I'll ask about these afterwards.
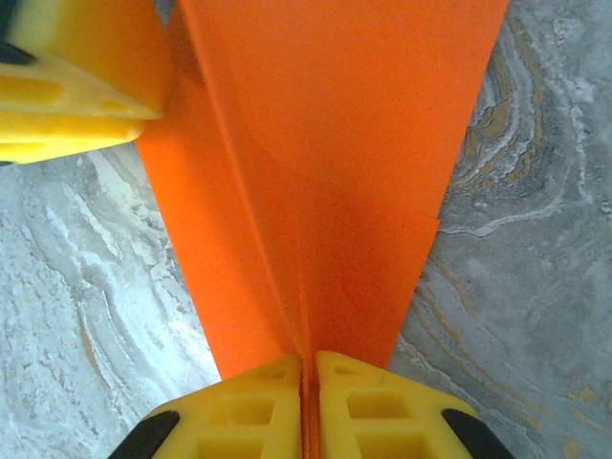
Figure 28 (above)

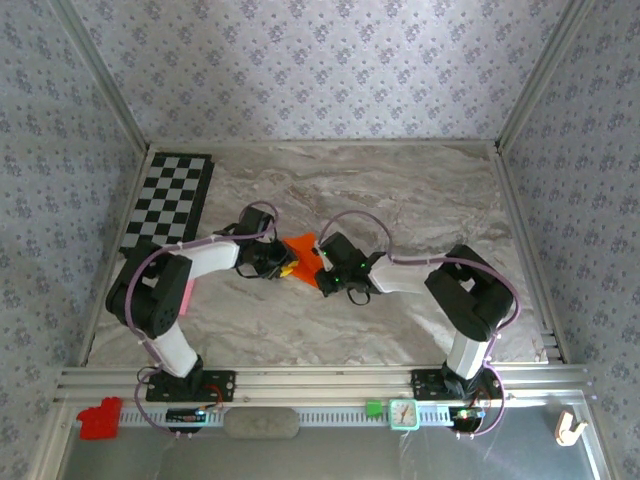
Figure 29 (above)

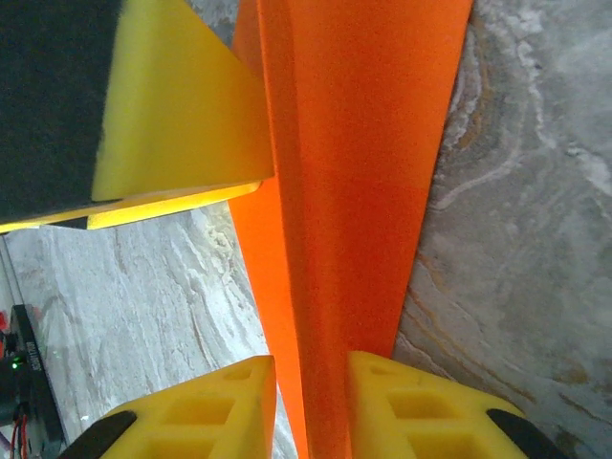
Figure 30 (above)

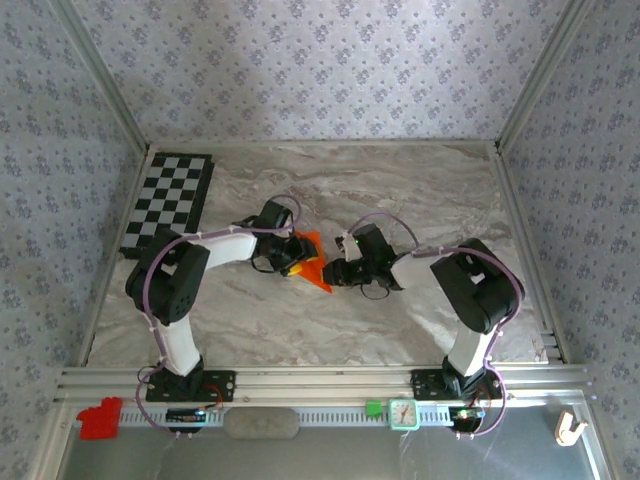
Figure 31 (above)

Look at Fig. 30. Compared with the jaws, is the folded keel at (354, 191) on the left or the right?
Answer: right
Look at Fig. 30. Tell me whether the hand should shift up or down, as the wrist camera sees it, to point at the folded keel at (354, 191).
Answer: up
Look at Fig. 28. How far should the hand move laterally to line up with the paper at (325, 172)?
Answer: right by 0.4 cm
